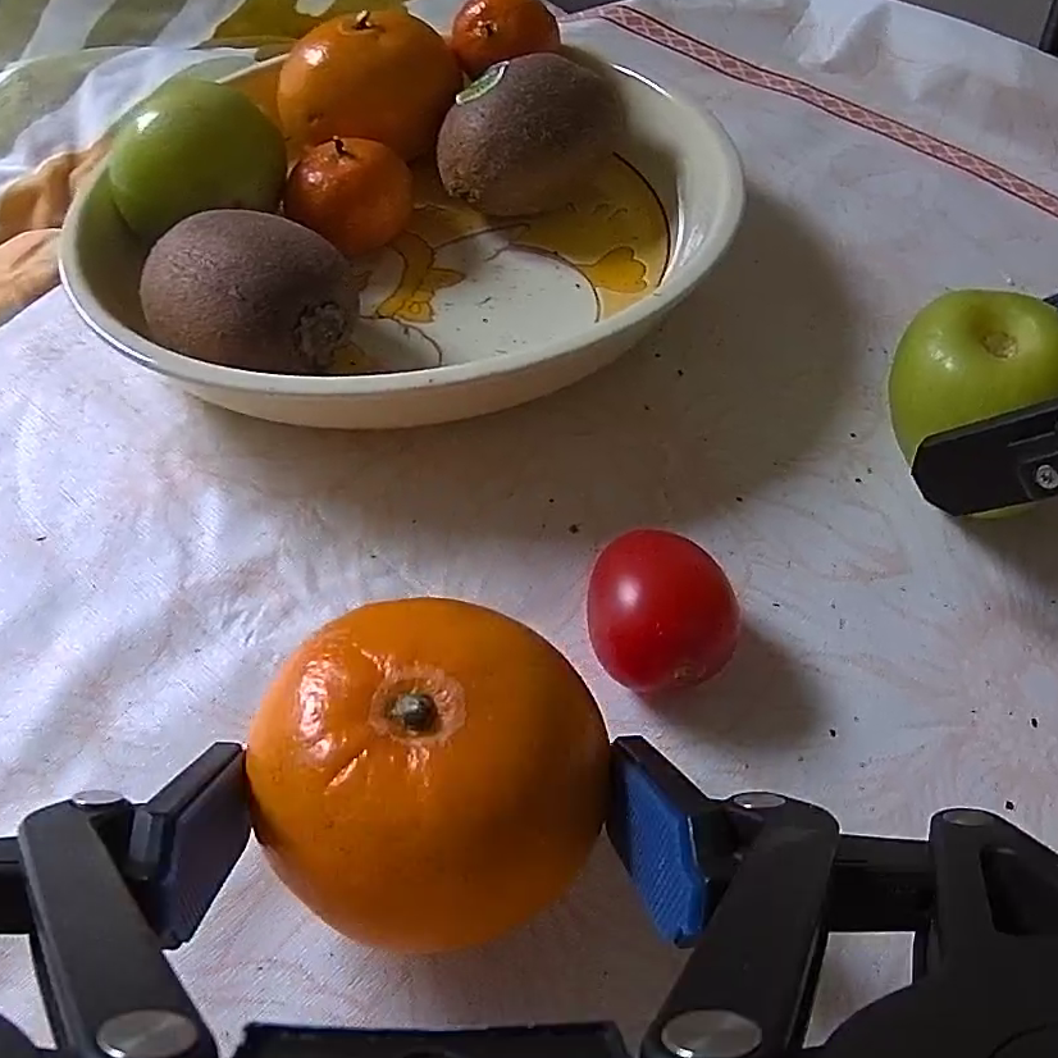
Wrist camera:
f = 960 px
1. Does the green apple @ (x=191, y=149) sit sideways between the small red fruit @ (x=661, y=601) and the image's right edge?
no
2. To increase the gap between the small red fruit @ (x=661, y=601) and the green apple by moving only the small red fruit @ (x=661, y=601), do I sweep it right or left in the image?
right
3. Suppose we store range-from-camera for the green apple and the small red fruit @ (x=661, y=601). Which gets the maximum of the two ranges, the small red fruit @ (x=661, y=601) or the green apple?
the green apple
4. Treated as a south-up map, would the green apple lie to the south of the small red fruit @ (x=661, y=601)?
yes
